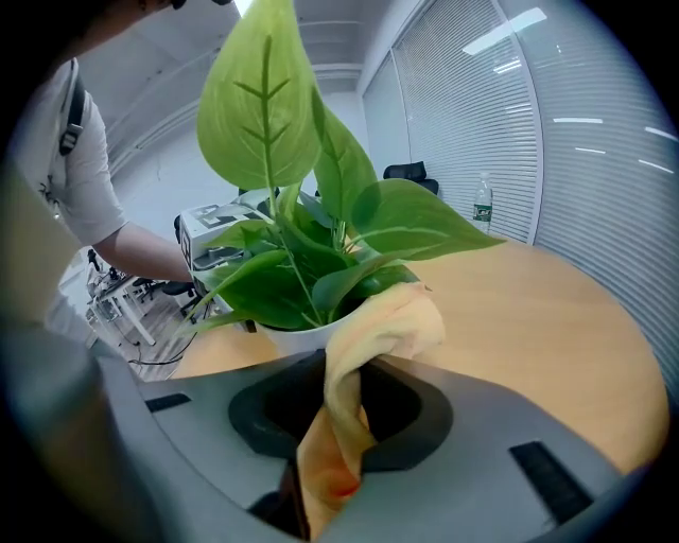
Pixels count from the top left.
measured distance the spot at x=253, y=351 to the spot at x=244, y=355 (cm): 1.3
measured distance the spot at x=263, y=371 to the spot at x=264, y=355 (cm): 14.7
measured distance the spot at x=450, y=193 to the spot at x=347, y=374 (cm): 127.0
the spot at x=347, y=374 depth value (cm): 9.2
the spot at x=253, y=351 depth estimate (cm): 19.0
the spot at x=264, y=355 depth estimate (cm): 18.4
